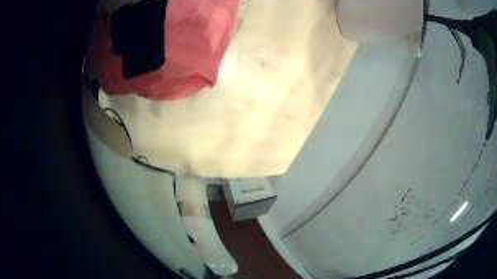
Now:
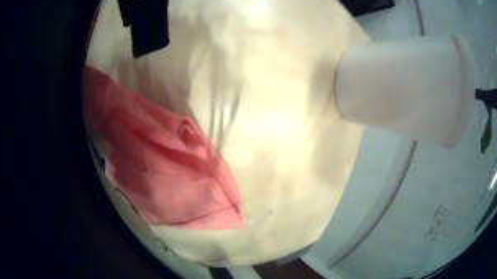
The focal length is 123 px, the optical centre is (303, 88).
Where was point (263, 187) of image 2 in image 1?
[269, 30]
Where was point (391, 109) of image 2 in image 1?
[369, 6]
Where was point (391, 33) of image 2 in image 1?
hidden
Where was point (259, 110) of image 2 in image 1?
out of view
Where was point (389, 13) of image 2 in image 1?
hidden
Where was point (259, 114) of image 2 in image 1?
out of view
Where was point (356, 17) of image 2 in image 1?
hidden
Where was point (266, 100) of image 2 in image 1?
out of view
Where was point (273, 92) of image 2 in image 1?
out of view
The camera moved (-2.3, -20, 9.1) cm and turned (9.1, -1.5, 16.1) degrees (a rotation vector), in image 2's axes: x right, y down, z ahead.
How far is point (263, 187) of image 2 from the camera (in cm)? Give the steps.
In image 1: (269, 30)
Lens distortion: too large to triangulate
Estimated depth ≈ 14.4 cm
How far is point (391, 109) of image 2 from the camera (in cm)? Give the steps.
In image 1: (369, 6)
Lens distortion: too large to triangulate
Estimated depth ≈ 14.5 cm
